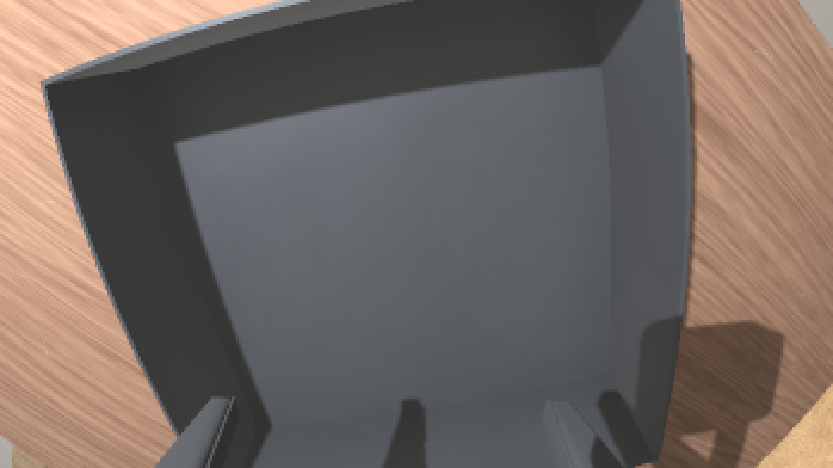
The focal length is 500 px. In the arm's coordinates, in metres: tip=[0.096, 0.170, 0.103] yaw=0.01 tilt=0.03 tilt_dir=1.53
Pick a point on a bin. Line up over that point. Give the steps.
Bin: at (399, 225)
Spot straight below the gripper: (391, 247)
Error right in the image ≈ 0.005 m
Error up in the image ≈ 0.013 m
Image right, in the arm's axes = (cos(yaw), sin(yaw)) = (cos(0.01), sin(0.01)) = (1.000, 0.010)
Image up, in the arm's axes = (-sin(yaw), cos(yaw)) = (-0.010, 1.000)
Move = error right · image right + error up · image up = 0.005 · (1.000, 0.010) + 0.013 · (-0.010, 1.000) = (0.005, 0.013) m
Goal = tip + move = (0.096, 0.170) + (0.005, 0.013) = (0.101, 0.183) m
Distance to move = √(0.005² + 0.013²) = 0.014 m
Lined up before the move (within 0.02 m)? 0.014 < 0.02, so yes
